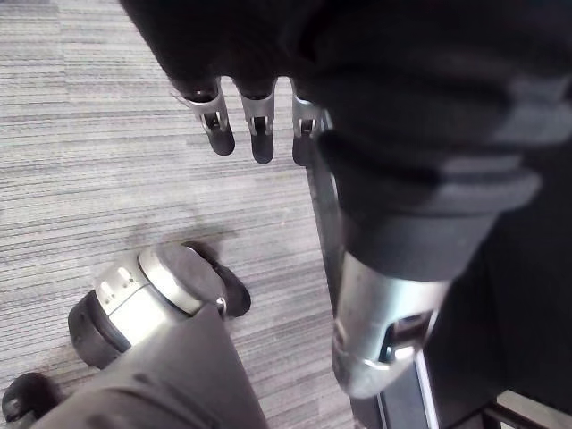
The photo places the surface at <522, 159> at a depth of 0.060 meters.
Out of the surface at <86, 217> and the surface at <466, 256>, closest to the camera is the surface at <466, 256>.
In camera coordinates, the surface at <204, 357> has a depth of 0.177 meters.
The distance from the camera to the surface at <363, 138> is 0.064 meters.
distance from the surface at <522, 159> to the surface at <63, 361> is roughly 0.656 meters
From where the picture was taken, the surface at <63, 361> is about 0.466 meters away.
Along the camera's viewing axis, the surface at <60, 248> is 0.479 meters out.
